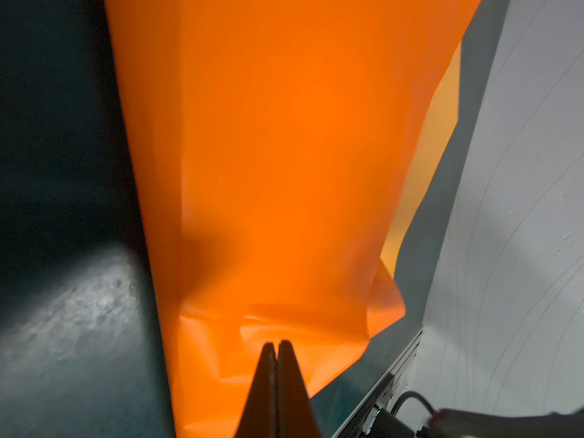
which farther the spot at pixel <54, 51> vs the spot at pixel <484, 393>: the spot at pixel <484, 393>
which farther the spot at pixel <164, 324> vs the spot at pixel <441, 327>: the spot at pixel <441, 327>
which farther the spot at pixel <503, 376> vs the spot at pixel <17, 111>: the spot at pixel <503, 376>
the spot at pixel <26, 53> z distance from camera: 64 mm
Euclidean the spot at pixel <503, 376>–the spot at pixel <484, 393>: 55 mm
